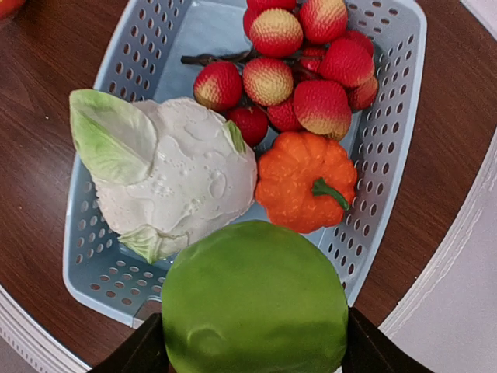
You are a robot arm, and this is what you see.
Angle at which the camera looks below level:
84°
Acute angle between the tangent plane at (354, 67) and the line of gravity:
72°
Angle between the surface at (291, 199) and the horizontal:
9°
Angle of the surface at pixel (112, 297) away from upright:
5°
